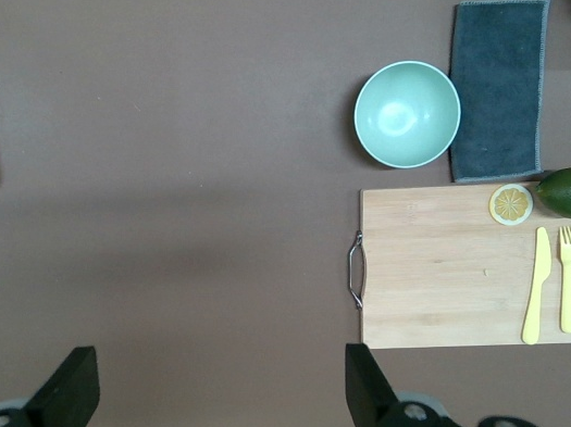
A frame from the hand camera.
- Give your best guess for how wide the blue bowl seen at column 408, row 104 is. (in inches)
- 5.1 in.
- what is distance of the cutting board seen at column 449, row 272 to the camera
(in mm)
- 597 mm.
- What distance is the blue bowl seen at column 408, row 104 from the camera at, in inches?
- 22.3 in.
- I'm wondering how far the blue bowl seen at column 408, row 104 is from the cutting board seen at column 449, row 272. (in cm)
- 24.4 cm.
